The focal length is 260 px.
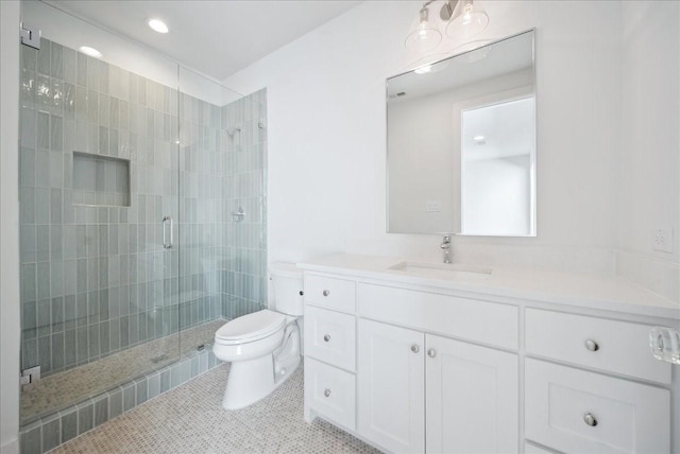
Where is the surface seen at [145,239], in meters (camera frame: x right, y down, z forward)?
(-1.64, 0.10, 2.22)

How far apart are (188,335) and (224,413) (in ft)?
3.27

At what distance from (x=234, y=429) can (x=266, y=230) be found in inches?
57.2

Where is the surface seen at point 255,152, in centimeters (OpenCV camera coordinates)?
(-80, -71, 249)

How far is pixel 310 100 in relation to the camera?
2076 mm

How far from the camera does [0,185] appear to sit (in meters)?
1.23

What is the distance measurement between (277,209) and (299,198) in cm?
27

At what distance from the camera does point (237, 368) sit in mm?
1622

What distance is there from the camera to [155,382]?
1.71 m

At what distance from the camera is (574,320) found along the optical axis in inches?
32.1

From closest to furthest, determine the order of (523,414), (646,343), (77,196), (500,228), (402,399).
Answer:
(646,343) < (523,414) < (402,399) < (500,228) < (77,196)

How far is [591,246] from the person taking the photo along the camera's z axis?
116 cm

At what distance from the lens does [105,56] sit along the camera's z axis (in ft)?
6.73

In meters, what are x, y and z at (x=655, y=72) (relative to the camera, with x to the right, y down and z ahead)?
(1.07, -0.52, 0.89)

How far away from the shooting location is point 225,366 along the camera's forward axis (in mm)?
2084

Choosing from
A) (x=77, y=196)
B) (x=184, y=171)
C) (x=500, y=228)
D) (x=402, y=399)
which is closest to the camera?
(x=402, y=399)

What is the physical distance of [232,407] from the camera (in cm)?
158

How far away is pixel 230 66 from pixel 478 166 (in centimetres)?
251

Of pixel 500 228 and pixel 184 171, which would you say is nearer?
pixel 500 228

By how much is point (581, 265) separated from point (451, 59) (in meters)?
1.24

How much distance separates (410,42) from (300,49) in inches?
40.7

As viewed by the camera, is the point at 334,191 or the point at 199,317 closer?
the point at 334,191
